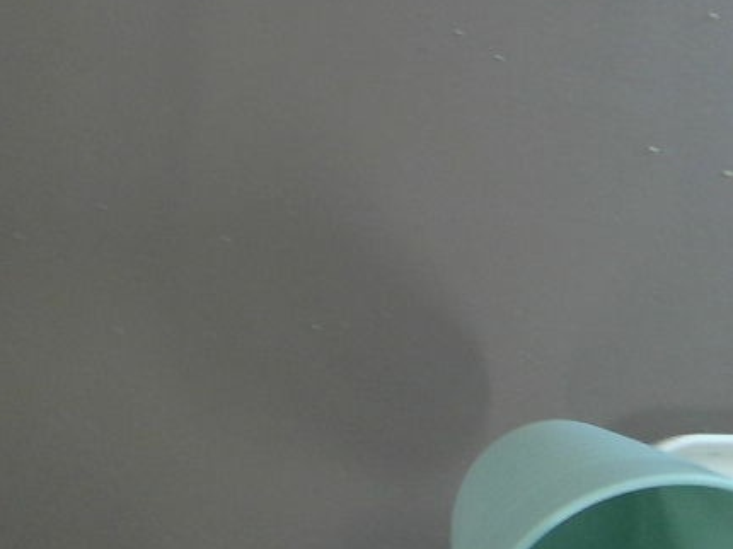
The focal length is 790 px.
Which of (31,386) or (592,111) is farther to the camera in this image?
(592,111)

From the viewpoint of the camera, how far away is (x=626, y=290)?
0.921 ft

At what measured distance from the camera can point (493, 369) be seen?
27.4 cm

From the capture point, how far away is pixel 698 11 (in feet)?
0.95

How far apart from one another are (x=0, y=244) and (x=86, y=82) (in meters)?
0.06

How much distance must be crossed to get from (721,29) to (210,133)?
19.4 centimetres

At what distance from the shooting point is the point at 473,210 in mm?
276

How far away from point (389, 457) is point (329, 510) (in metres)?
0.03

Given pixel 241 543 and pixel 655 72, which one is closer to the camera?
pixel 241 543

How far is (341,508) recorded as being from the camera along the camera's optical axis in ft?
0.87

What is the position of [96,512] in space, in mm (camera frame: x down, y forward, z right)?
(74, 258, -84)

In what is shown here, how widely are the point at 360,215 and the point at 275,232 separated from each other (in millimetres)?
29

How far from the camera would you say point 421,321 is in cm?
27.2

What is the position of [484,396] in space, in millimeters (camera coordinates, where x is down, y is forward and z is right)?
(42, 273, 41)

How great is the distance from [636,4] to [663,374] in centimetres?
13.7

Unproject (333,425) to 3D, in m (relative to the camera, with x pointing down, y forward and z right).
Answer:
(0.050, 0.267, -0.011)

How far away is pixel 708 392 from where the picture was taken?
0.28 meters

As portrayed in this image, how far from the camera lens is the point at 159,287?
263 millimetres

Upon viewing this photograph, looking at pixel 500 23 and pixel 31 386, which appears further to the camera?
pixel 500 23

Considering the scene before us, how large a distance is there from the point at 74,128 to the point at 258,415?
11.2 cm

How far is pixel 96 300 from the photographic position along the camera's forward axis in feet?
0.86
